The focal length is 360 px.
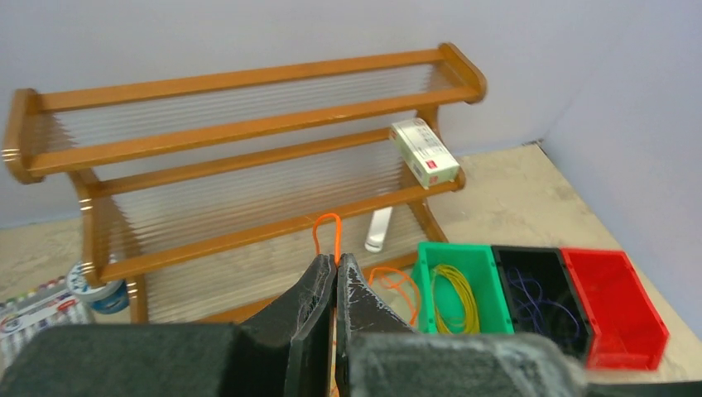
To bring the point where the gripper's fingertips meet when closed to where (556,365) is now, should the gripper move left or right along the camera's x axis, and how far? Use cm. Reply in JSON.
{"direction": "right", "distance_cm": 2.6}

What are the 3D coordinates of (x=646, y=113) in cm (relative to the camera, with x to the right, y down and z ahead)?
(53.9, -16.4, 65.4)

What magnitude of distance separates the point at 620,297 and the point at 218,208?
0.661 metres

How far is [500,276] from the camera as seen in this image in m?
0.539

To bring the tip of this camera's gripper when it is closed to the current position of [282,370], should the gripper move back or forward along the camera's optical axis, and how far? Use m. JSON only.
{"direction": "back", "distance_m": 0.102}

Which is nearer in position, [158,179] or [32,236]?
[158,179]

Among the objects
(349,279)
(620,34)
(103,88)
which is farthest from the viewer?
(620,34)

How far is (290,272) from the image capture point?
585 millimetres

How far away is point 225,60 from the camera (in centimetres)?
46.7

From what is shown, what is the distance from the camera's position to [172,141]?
0.337 meters

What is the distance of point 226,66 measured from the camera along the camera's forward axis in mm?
473

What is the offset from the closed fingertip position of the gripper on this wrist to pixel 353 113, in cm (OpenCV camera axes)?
(0.4, -12.2, 24.4)

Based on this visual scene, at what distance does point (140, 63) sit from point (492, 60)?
0.542m

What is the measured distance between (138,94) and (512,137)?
0.746 meters

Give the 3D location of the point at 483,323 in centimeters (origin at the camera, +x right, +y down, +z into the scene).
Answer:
(20.0, 19.2, 55.7)

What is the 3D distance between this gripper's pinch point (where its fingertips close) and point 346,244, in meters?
0.484

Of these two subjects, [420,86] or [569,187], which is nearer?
[420,86]

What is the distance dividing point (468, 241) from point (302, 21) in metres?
0.465

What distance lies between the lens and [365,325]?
3.03 inches

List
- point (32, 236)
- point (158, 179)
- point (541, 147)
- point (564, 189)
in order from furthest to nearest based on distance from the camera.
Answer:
point (541, 147) → point (564, 189) → point (32, 236) → point (158, 179)

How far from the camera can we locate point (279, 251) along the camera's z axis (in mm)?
605

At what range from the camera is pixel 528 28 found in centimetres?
58.4

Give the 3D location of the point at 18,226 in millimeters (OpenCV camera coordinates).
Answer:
(-551, 40, 574)

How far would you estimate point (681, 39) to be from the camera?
1.925 ft

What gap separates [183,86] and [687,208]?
0.818 m

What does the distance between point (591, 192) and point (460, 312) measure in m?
0.457

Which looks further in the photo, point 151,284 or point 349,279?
point 151,284
